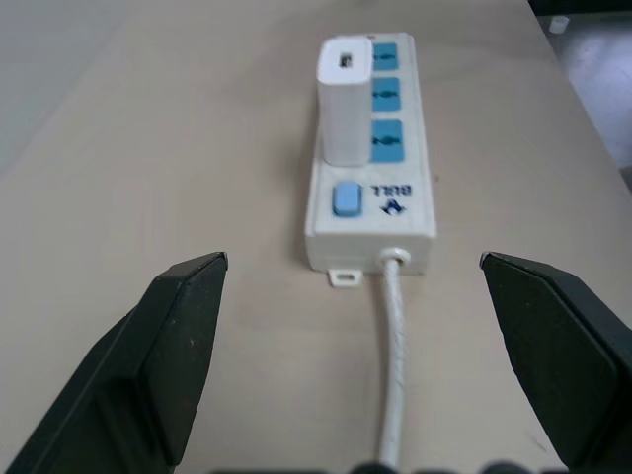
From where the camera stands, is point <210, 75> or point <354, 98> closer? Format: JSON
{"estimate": "point <354, 98>"}
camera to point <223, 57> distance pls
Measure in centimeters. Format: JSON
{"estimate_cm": 33}
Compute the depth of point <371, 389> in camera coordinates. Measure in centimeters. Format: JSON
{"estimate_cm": 17}
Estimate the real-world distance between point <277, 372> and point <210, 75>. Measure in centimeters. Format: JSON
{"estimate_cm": 25}
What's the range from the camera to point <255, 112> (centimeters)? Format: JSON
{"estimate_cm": 28}
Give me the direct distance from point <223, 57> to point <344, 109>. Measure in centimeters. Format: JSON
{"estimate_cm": 21}
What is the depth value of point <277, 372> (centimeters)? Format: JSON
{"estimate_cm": 18}
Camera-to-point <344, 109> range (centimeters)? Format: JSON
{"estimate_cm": 17}
